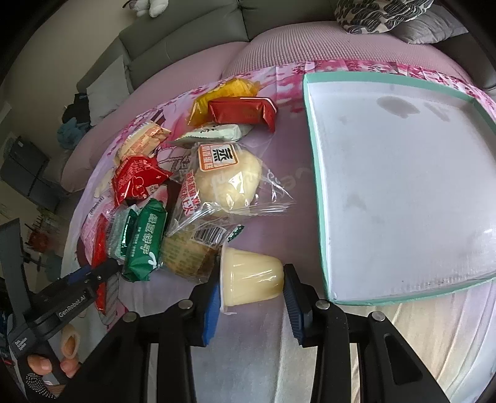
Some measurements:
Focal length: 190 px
Report the vector from the camera to the pale yellow jelly cup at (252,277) as three numbers in mm, with axes x forward, y right, z up. (105, 0, -34)
